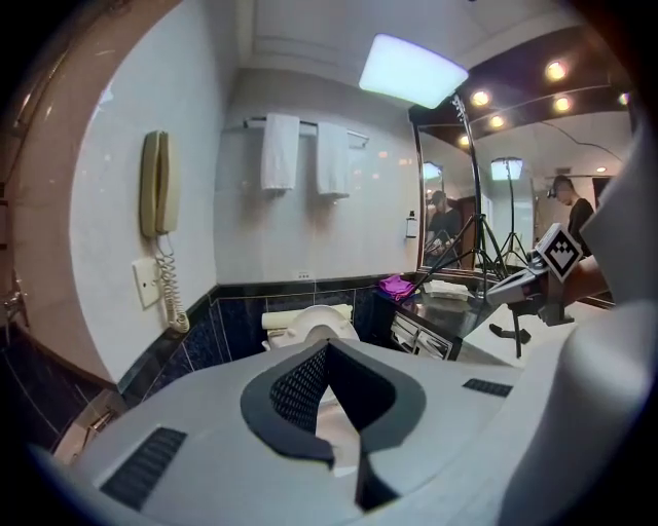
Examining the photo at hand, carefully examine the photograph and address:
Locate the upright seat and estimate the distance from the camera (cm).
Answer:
[307,326], 54.8 cm

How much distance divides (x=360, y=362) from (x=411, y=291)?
690 millimetres

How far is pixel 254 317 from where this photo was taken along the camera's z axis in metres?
0.683

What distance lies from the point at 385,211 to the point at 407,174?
32.6 cm

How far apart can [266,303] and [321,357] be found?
67.1cm

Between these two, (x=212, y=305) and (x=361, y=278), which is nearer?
(x=212, y=305)

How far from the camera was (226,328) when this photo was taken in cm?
64.7

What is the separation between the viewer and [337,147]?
0.601m

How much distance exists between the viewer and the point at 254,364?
73 mm

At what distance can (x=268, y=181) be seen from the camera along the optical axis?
535 mm

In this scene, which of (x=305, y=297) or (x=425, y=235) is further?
(x=425, y=235)

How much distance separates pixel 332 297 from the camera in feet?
2.600

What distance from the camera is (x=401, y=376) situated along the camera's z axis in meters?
0.058

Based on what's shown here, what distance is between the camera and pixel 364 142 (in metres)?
0.714

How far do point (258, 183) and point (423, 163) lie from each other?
1.033 meters

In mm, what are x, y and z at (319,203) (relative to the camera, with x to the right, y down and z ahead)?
(-28, -267, 701)

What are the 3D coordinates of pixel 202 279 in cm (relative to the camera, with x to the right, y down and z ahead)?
(-44.3, 6.9, 47.3)

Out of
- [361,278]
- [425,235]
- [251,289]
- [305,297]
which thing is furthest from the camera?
[425,235]
